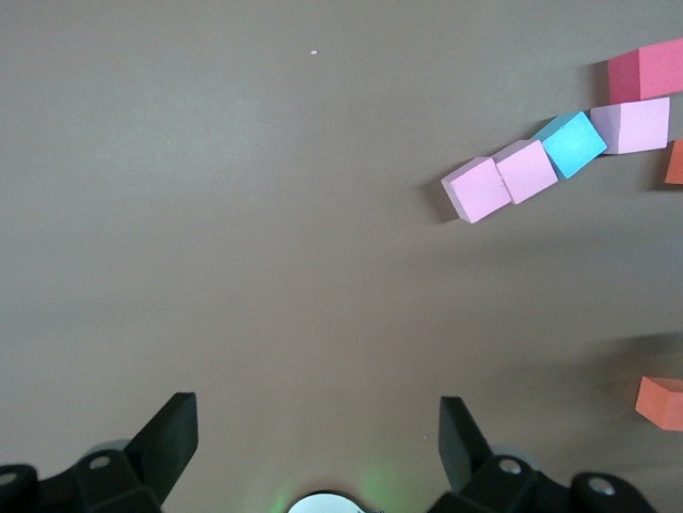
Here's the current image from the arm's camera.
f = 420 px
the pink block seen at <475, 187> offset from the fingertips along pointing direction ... 38cm
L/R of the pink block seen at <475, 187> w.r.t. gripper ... Right
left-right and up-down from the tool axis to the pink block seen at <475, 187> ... 18cm right; 12cm up
